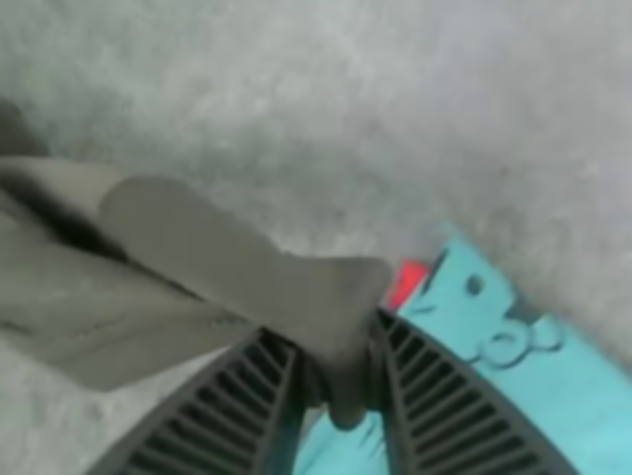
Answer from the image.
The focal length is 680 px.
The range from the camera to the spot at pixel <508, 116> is 14.5 in.
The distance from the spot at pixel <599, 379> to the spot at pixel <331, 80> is 7.8 in.
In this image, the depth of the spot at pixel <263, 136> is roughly 13.2 in.
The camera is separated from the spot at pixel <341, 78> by 13.7 in.
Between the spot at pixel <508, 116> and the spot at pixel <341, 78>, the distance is 3.8 in.
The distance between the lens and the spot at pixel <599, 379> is 12.6 in.
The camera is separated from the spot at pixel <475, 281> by 12.7 in.
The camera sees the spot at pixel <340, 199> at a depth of 13.5 in.
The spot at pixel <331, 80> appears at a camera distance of 13.7 in.
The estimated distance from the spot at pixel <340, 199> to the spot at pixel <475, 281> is 3.1 in.
